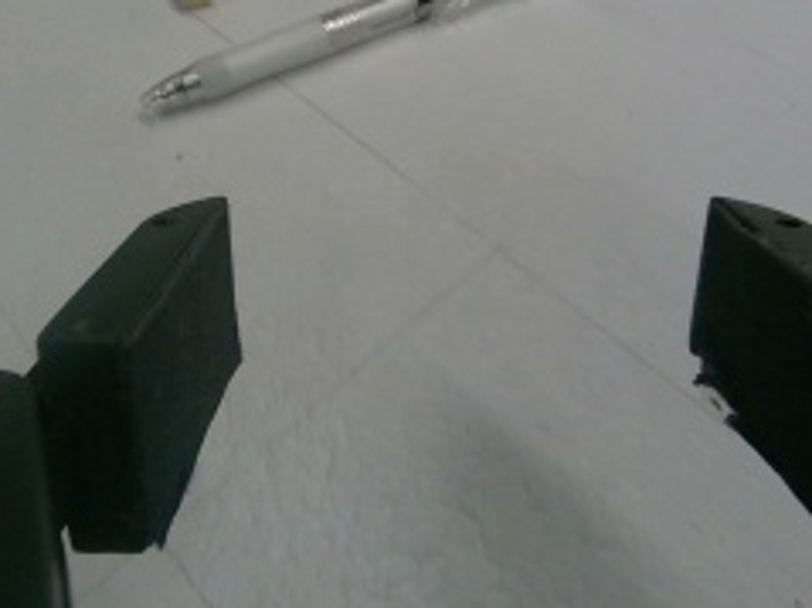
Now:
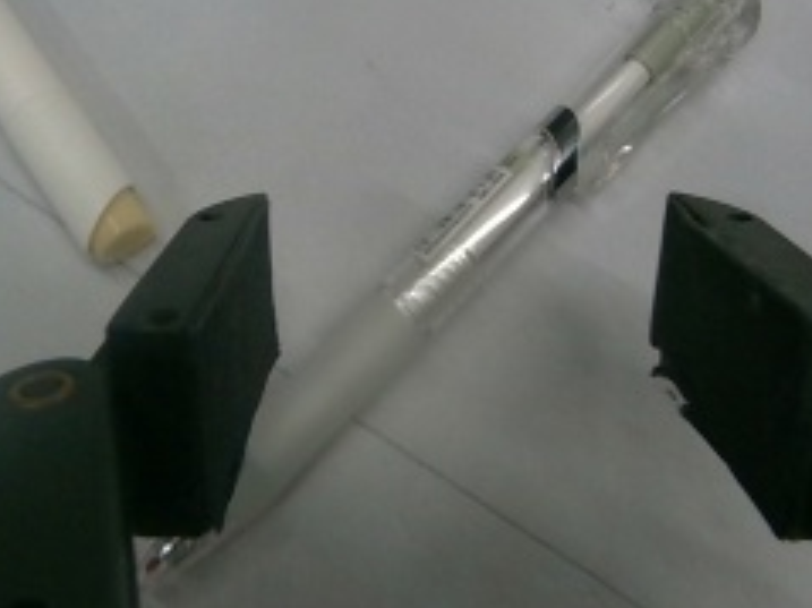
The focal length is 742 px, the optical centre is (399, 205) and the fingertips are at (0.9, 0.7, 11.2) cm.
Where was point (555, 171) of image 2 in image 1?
out of view
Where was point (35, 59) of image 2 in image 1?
out of view
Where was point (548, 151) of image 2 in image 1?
out of view
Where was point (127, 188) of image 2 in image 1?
out of view
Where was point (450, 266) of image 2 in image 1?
[352, 19]
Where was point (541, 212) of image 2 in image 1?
[409, 19]
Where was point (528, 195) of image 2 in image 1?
[401, 1]
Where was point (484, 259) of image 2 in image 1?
[373, 26]
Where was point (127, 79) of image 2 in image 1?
out of view
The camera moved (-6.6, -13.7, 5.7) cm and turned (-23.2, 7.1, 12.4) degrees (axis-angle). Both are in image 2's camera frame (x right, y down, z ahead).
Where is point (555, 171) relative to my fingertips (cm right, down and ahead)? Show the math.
Match in image 1: out of view, so can't triangulate
Depth by eye ~ 12.1 cm
Right of the camera = (x - centre x) * depth / focal length = (555 - 399) * 12.1 / 742 = 2.5 cm
Down from the camera = (y - centre y) * depth / focal length = (171 - 205) * 12.1 / 742 = -0.6 cm
Offset = (right, down, depth) - fingertips = (2.5, -0.6, 12.1) - (0.9, 0.7, 11.2) = (1.6, -1.3, 0.9) cm
If I closed now, would that point be between the fingertips? maybe
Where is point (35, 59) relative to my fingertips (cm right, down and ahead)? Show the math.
Match in image 1: out of view, so can't triangulate
Depth by eye ~ 12.4 cm
Right of the camera = (x - centre x) * depth / focal length = (35 - 399) * 12.4 / 742 = -6.1 cm
Down from the camera = (y - centre y) * depth / focal length = (59 - 205) * 12.4 / 742 = -2.4 cm
Offset = (right, down, depth) - fingertips = (-6.1, -2.4, 12.4) - (0.9, 0.7, 11.2) = (-7.0, -3.1, 1.2) cm
If I closed now, would that point be between the fingertips? no
